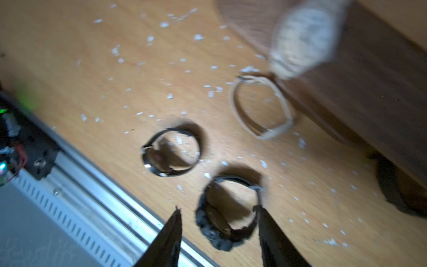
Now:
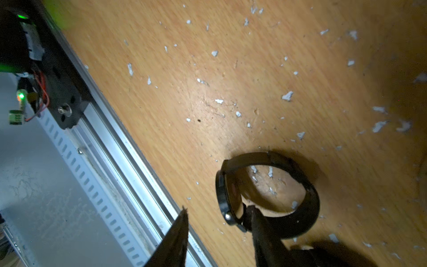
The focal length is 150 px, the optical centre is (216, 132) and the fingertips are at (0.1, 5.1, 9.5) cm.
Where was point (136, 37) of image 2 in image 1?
[84, 96]
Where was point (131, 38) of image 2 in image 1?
[81, 98]
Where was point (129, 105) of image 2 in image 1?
[88, 140]
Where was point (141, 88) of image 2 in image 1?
[93, 126]
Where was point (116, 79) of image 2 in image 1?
[75, 127]
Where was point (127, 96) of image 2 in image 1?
[85, 135]
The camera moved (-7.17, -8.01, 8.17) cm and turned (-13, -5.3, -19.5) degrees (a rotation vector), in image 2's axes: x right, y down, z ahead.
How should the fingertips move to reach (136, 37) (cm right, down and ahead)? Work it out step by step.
In image 1: (84, 96)
Lens distortion: small, but non-square pixels can throw off triangulation
Depth by eye ≈ 14.3 cm
Right of the camera ≈ -7.6 cm
Down from the camera ≈ -8.5 cm
From the fingertips = (right, down, depth) − fingertips = (-7.6, -8.5, 14.3) − (0.1, 5.1, 9.5) = (-7.7, -13.6, 4.8) cm
Is that point where the fingertips would close? no
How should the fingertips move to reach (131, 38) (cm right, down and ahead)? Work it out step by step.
In image 1: (81, 98)
Lens distortion: small, but non-square pixels can throw off triangulation
Depth by eye ≈ 14.5 cm
Right of the camera ≈ -8.2 cm
Down from the camera ≈ -8.5 cm
From the fingertips = (right, down, depth) − fingertips = (-8.2, -8.5, 14.5) − (0.1, 5.1, 9.5) = (-8.3, -13.6, 5.0) cm
Is that point where the fingertips would close? no
